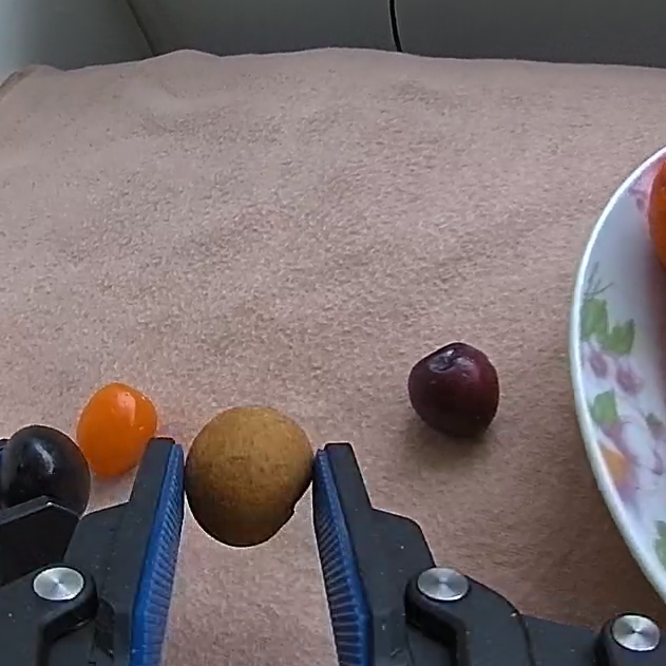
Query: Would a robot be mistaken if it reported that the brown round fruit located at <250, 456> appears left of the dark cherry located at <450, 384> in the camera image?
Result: no
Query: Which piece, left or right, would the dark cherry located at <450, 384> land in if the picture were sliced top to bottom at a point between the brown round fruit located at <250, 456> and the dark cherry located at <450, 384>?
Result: right
